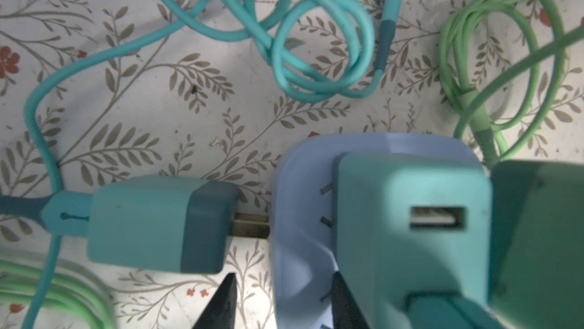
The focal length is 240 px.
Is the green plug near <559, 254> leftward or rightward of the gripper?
Right.
